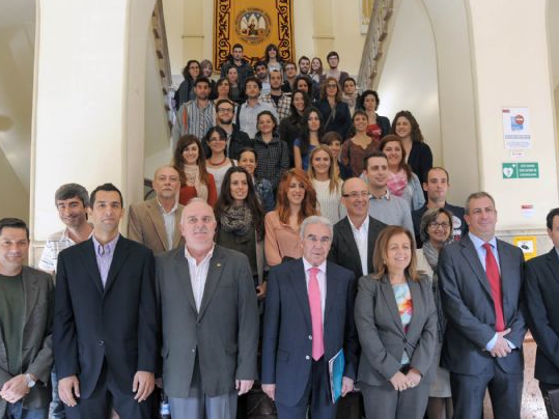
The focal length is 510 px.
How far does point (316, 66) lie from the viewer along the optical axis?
24.0 ft

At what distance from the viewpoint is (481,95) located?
12.4ft

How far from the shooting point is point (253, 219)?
3.29 metres

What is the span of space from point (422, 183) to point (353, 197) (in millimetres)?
1553

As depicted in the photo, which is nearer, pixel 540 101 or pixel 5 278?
pixel 5 278

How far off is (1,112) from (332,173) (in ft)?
13.9

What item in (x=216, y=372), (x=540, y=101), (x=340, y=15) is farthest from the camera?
(x=340, y=15)

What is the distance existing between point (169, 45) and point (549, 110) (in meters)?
8.52

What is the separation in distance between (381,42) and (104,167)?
5084mm

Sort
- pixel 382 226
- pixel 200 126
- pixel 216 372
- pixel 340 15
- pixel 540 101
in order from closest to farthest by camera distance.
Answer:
pixel 216 372
pixel 382 226
pixel 540 101
pixel 200 126
pixel 340 15

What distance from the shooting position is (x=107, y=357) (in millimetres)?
2373

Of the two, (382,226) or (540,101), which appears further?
(540,101)

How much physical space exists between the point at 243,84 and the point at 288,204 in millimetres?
3925

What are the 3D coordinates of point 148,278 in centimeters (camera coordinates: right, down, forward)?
(-63, 33, 246)

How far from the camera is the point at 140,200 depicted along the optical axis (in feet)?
12.6

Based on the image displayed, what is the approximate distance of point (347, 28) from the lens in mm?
10946

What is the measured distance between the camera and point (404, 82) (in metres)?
6.49

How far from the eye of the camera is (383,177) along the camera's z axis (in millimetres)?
3233

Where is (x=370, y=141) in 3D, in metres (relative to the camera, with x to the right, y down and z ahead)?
(0.83, -0.62, 4.59)

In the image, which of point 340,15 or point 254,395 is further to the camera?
point 340,15

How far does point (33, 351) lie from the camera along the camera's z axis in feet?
7.96

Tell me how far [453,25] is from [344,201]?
6.91ft

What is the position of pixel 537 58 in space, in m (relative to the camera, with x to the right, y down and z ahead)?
(1.97, -1.15, 3.82)
